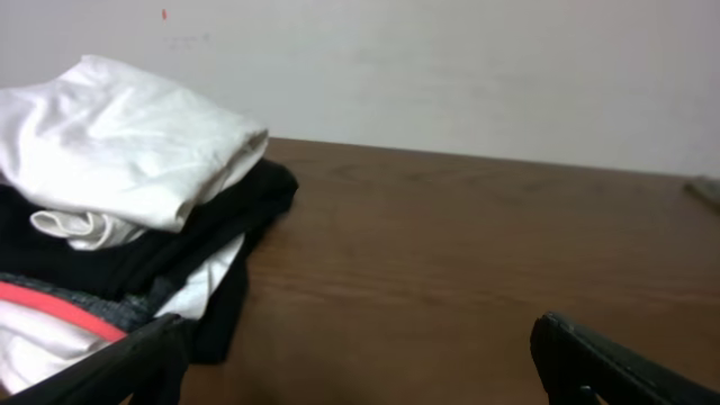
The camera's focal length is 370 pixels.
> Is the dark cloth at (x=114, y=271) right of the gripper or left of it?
Confirmed: left.
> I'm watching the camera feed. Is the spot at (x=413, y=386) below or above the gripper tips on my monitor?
In the shot, the spot at (x=413, y=386) is below the gripper tips.
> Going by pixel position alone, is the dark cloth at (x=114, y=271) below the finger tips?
No.
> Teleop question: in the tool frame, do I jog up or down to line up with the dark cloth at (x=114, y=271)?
Move the gripper down.
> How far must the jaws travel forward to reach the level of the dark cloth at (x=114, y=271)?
About 4.2 in along the axis.
